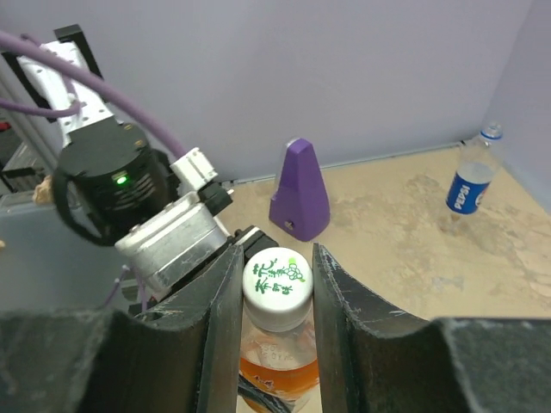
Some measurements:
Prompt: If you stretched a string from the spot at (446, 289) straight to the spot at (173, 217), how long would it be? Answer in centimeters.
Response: That's roughly 55.5 cm.

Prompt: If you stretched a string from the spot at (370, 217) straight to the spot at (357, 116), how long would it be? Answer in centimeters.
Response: That's roughly 25.6 cm.

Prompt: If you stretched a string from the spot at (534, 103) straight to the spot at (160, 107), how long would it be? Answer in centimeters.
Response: That's roughly 78.9 cm.

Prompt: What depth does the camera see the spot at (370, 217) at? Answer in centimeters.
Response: Depth: 71.1 cm.

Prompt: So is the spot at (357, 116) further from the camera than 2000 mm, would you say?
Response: No

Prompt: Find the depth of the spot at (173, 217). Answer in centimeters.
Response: Close to 16.3 cm.

